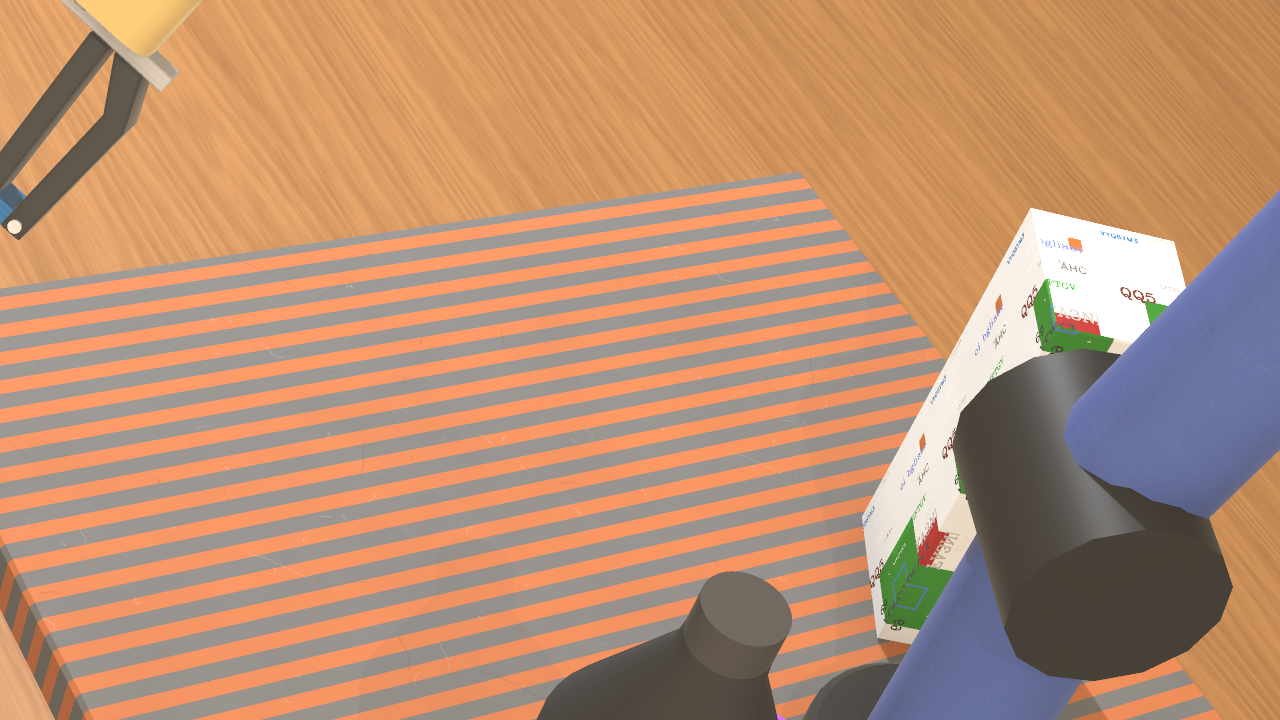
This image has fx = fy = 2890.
### Find the depth of the spot at pixel (967, 359).
1.31 m.

### For this image, determine the depth of the spot at pixel (802, 619).
1.34 m.

### What's the distance between the spot at pixel (453, 456) and the spot at pixel (951, 695)?
0.28 m.

### Compute the depth of the spot at pixel (143, 39) in camera coordinates.
0.92 m.

### Along the camera's depth axis, how much farther is the spot at pixel (921, 169) than the spot at pixel (951, 695)?
1.72 m.

### Estimate how far from the lens the spot at pixel (453, 456) is.
1.35 m.

### At what distance from the camera does the spot at pixel (1035, 297) appear?
1.24 m.

